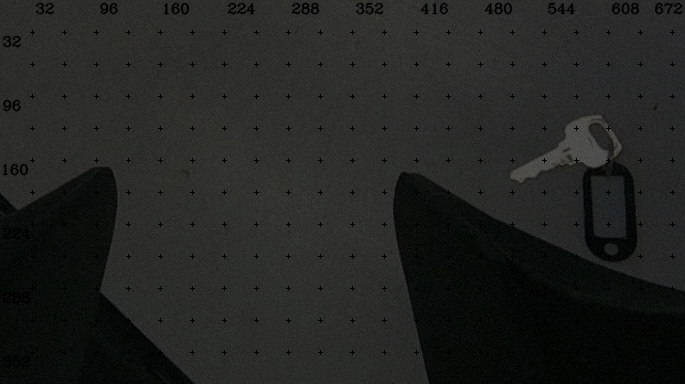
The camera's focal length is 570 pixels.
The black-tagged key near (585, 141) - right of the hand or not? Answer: Yes.
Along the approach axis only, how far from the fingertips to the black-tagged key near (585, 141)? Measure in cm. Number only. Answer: 9
